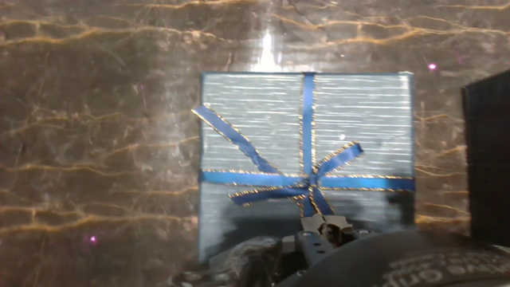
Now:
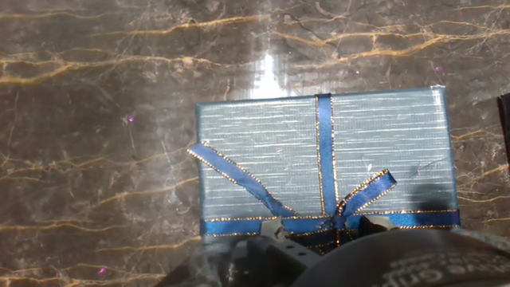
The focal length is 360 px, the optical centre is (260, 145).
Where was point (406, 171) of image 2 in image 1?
[372, 142]
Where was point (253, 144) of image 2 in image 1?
[246, 110]
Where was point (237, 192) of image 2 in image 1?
[231, 149]
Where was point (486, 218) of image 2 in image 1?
[442, 189]
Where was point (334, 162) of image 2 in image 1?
[313, 130]
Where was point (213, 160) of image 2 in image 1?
[213, 121]
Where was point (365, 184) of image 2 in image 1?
[337, 151]
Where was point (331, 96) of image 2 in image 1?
[315, 74]
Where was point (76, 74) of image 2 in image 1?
[99, 38]
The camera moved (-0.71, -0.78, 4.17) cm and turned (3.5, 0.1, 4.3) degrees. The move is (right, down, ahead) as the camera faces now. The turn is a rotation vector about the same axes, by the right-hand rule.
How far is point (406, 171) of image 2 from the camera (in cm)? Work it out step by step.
Match in image 1: (372, 142)
Lens distortion: small
With the camera's turn undone = (372, 142) rotated by (-3.5, -0.1, -4.3) degrees = (372, 156)
Disparity in x = 372 - 406 = -34 px
Pixels from centre = 372 - 260 = 112 px
Depth = (focal length × move right - pixels from centre × move ahead) / disparity = (360 × (-0.71) - 112 × 4.17) / (-34) = (-255.6 - 467.04) / (-34) = -722.64 / (-34) = 21.3 cm
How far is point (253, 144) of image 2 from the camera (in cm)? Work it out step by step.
Match in image 1: (246, 110)
Lens distortion: small
With the camera's turn undone = (246, 110) rotated by (-3.5, -0.1, -4.3) degrees = (244, 133)
Disparity in y = 133 - 144 = -11 px
Pixels from centre = 133 - 145 = -12 px
Depth = (focal length × move down - pixels from centre × move ahead) / disparity = (360 × (-0.78) - (-12) × 4.17) / (-11) = (-280.8 - (-50.04)) / (-11) = -230.76 / (-11) = 21.0 cm
